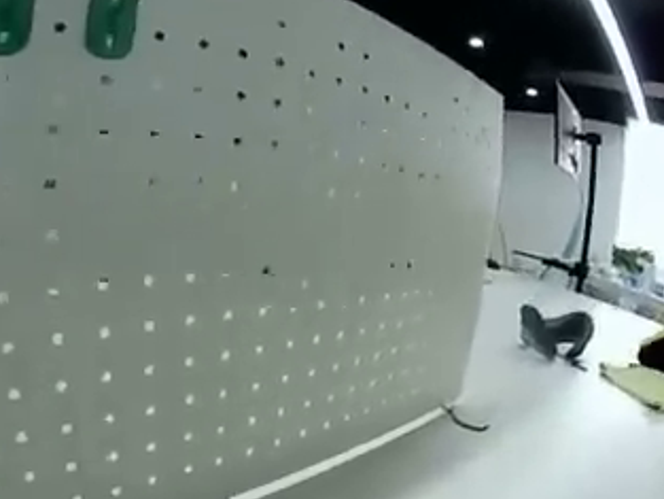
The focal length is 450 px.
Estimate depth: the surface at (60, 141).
6.9 inches
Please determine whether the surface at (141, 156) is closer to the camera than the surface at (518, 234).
Yes
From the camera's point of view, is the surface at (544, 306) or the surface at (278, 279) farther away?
The surface at (544, 306)
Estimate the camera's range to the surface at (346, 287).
13.1 inches
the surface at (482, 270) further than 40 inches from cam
No
